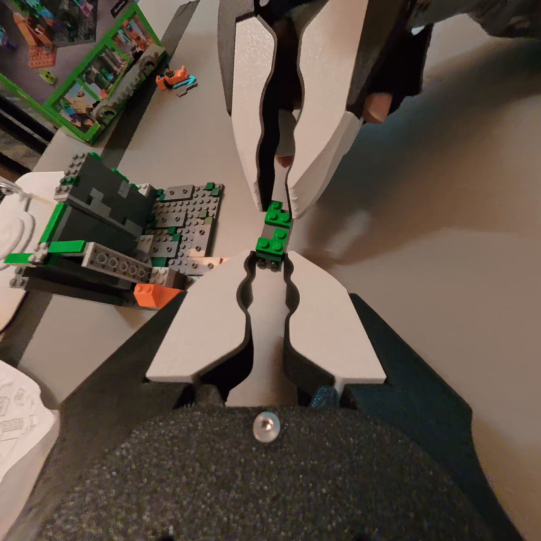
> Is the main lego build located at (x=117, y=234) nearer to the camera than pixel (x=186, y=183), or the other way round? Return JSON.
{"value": "main lego build located at (x=117, y=234)"}
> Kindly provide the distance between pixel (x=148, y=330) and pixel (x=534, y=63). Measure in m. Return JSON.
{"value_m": 0.316}
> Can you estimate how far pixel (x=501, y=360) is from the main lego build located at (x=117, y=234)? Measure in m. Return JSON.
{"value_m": 0.291}
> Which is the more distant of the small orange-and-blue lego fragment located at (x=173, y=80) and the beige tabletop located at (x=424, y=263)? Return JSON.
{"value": "small orange-and-blue lego fragment"}
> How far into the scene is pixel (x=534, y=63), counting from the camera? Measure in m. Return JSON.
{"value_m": 0.173}
